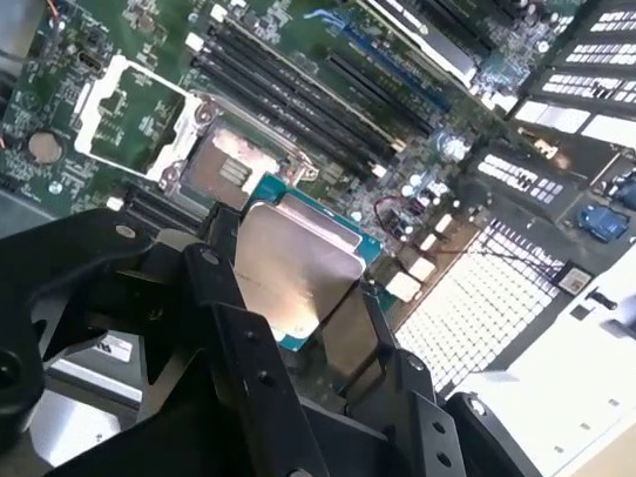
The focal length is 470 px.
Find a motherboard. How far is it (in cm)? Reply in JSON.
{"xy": [173, 100], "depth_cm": 30.1}
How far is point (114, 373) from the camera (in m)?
0.232
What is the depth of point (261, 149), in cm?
31.9
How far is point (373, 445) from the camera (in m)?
0.086
